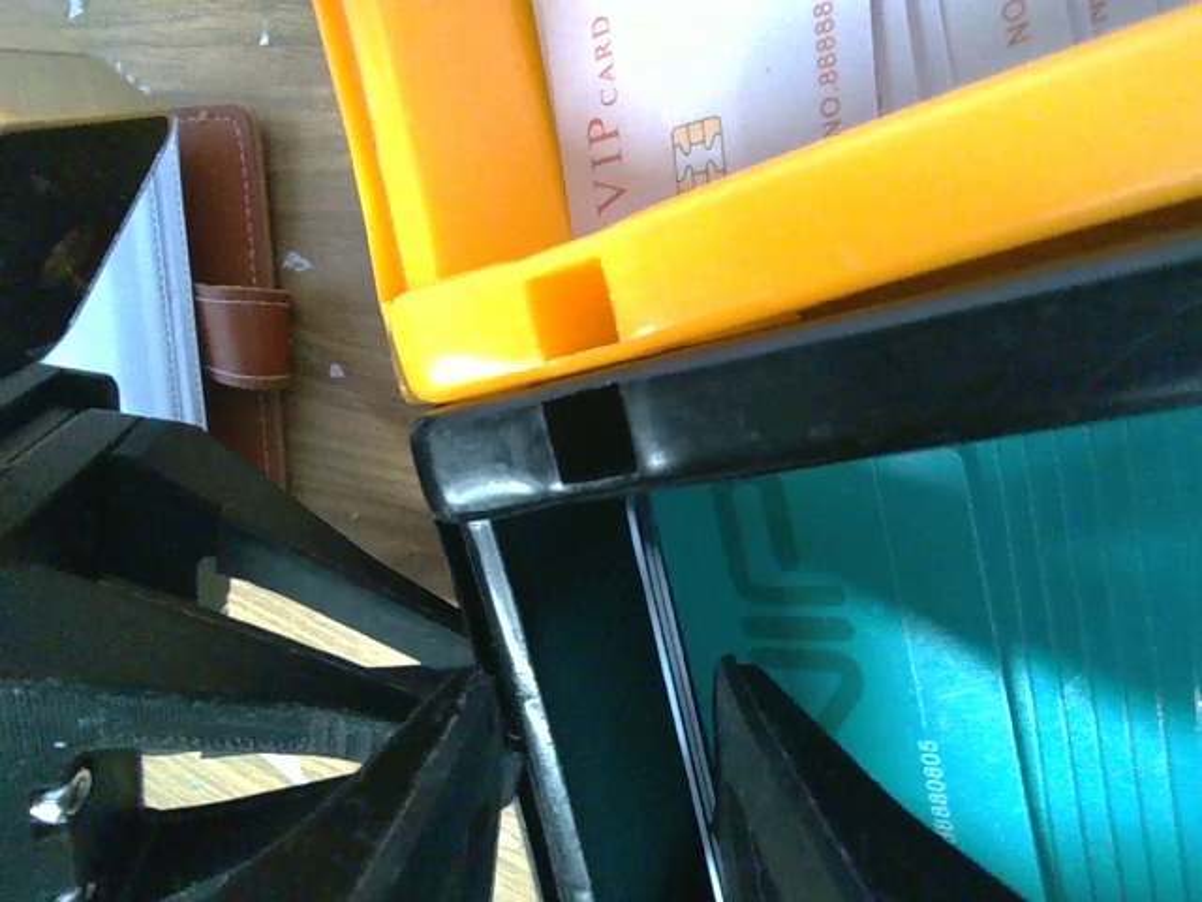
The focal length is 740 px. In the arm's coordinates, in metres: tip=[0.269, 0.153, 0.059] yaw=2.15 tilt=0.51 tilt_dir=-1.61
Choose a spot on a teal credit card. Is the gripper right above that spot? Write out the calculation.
Teal credit card: pixel (979, 609)
Spot straight below the gripper: (677, 628)
Error right in the image ≈ 0.044 m
Error up in the image ≈ 0.006 m
Image right, in the arm's axes = (cos(yaw), sin(yaw)) = (cos(2.15), sin(2.15)) = (-0.547, 0.837)
Image up, in the arm's axes = (-sin(yaw), cos(yaw)) = (-0.837, -0.547)
Move = error right × image right + error up × image up = 0.044 × (-0.547, 0.837) + 0.006 × (-0.837, -0.547) = (-0.029, 0.034) m
New position = tip + move = (0.269, 0.153) + (-0.029, 0.034) = (0.240, 0.187) m
Length of the move = √((-0.029)² + 0.034²) = 0.045 m
Lined up (within 0.02 m)? 0.045 ≥ 0.02, so no
